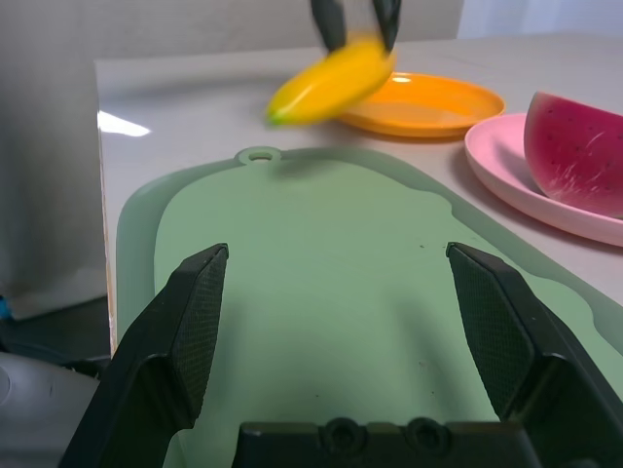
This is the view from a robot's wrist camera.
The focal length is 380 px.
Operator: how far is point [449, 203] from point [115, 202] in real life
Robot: 217 mm
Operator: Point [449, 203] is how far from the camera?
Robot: 245 mm
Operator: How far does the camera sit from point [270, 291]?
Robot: 172 mm
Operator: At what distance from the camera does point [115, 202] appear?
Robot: 250 mm
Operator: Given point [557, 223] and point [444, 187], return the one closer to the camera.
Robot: point [557, 223]
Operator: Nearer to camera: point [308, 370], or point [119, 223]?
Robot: point [308, 370]
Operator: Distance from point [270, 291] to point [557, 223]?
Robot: 171 mm
